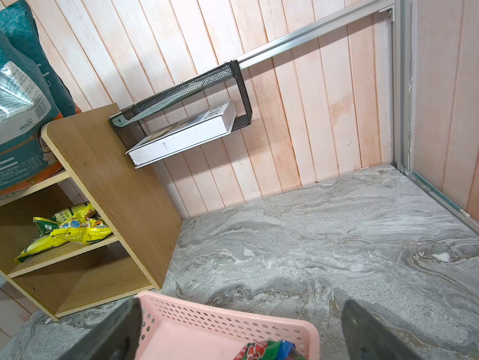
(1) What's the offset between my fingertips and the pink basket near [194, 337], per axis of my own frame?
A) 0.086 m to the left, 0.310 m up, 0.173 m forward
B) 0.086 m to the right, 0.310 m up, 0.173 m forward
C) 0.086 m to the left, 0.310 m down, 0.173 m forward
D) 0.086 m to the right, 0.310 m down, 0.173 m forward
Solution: C
